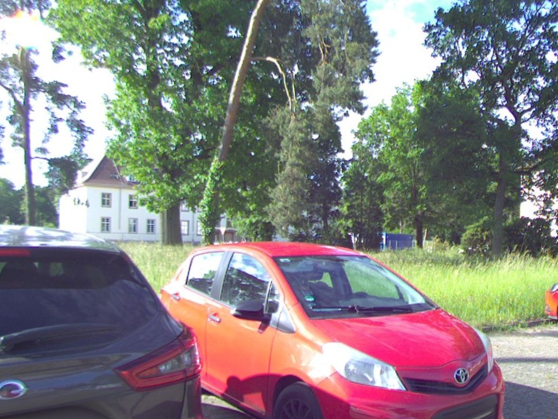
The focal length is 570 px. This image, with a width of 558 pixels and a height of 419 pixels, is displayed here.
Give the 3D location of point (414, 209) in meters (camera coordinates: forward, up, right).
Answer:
(55.54, 0.02, 13.55)

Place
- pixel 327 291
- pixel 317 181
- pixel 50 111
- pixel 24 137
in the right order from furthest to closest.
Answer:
pixel 317 181 → pixel 50 111 → pixel 24 137 → pixel 327 291

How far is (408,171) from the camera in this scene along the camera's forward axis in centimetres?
5746

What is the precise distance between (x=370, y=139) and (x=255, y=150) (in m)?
25.6

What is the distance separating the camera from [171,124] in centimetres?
2857

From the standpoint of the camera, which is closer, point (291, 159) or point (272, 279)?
point (272, 279)

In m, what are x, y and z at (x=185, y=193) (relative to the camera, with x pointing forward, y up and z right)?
(29.24, 0.74, -4.52)

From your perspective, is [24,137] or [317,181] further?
[317,181]

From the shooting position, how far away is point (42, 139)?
43.5 metres

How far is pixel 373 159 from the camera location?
55738 mm

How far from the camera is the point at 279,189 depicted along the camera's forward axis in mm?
25011

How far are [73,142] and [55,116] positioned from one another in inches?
115

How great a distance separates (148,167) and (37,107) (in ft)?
51.4

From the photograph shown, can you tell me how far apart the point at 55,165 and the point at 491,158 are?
2884cm

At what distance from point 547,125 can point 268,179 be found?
627 inches

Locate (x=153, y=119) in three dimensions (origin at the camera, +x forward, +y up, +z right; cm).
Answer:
(3131, 448, -640)

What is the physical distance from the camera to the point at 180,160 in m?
30.3

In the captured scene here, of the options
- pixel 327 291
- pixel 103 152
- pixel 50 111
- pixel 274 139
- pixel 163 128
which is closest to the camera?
pixel 327 291

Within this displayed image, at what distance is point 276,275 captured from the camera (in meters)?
4.43

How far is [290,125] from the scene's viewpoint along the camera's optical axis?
24.8 m

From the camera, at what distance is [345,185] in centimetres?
5656

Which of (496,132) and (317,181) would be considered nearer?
(496,132)

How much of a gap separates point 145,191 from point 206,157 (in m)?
4.01
